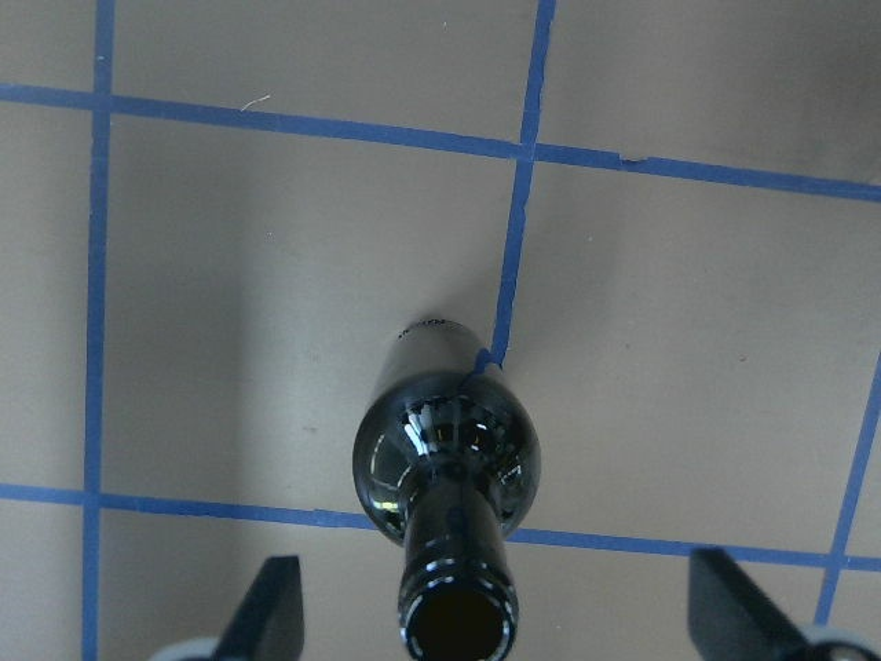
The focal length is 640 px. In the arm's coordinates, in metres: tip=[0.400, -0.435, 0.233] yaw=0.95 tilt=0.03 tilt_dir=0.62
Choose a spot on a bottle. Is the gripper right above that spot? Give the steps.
Bottle: at (445, 457)
Where the gripper would land: (490, 561)
Gap right in the image ≈ -0.009 m
Gap up in the image ≈ 0.009 m
Image right, in the arm's axes = (cos(yaw), sin(yaw)) = (cos(0.95), sin(0.95)) = (0.582, 0.813)
Image up, in the arm's axes = (-sin(yaw), cos(yaw)) = (-0.813, 0.582)
Move = gap right × image right + gap up × image up = -0.009 × (0.582, 0.813) + 0.009 × (-0.813, 0.582) = (-0.013, -0.002) m
Goal = tip + move = (0.400, -0.435) + (-0.013, -0.002) = (0.387, -0.437) m
Length of the move = √((-0.013)² + (-0.002)²) = 0.013 m
Lined up (within 0.02 m)? 0.013 < 0.02, so yes
